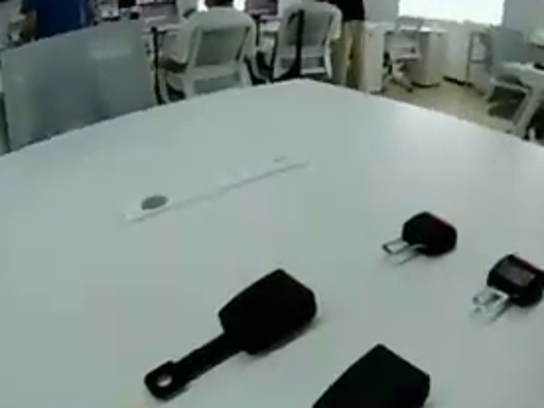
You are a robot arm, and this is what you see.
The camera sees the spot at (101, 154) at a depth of 79.3 cm.
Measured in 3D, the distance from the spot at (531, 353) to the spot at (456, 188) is 29.7 cm.
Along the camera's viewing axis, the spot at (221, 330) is 34.4 cm out.
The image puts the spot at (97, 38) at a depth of 108.7 cm.
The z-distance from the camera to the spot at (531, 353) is 26.6 cm.
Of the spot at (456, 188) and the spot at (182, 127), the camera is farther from the spot at (182, 127).
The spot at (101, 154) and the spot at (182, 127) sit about 18.8 cm from each other.
